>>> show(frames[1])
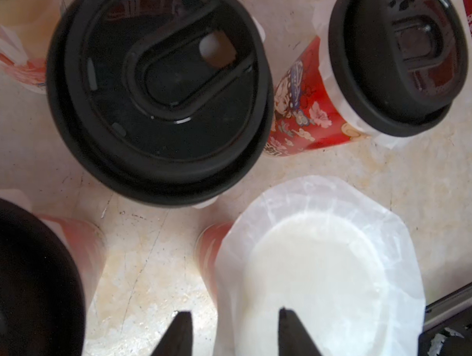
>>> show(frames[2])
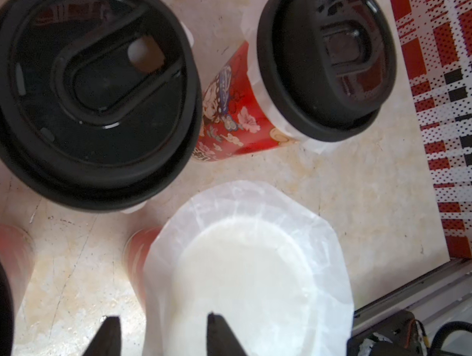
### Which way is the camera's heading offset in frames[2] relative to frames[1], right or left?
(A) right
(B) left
(A)

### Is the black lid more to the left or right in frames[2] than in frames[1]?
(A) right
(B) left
(B)

